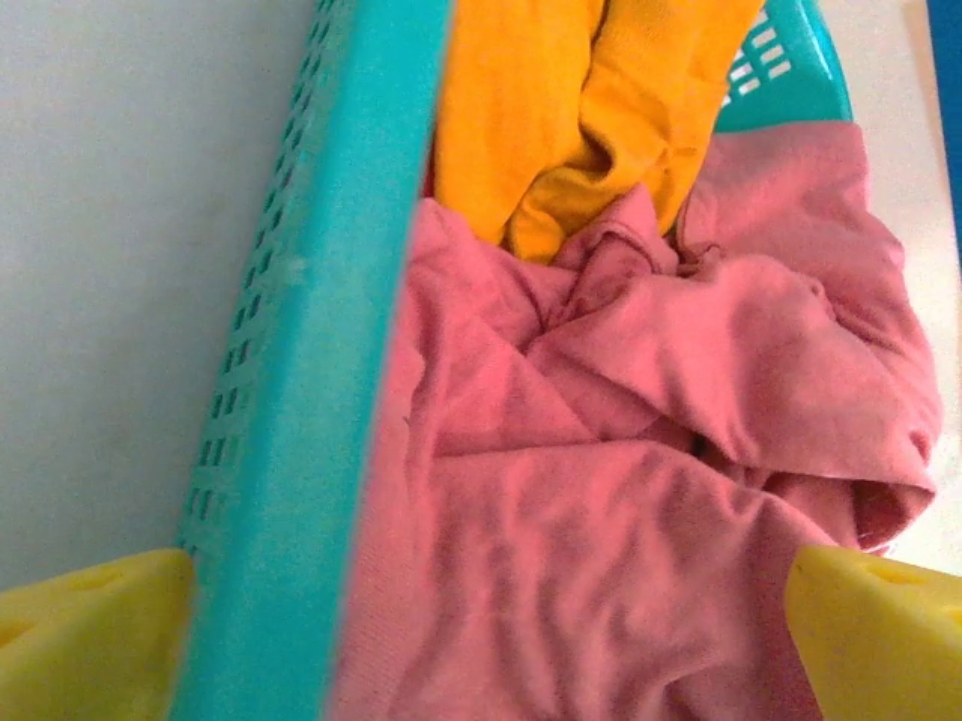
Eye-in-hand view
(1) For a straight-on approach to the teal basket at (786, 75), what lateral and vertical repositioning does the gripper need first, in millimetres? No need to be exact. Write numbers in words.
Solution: One hundred thirty-two millimetres to the right and seventy-three millimetres up.
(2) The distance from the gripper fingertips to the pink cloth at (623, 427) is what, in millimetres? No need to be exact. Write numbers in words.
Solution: Ninety-two millimetres.
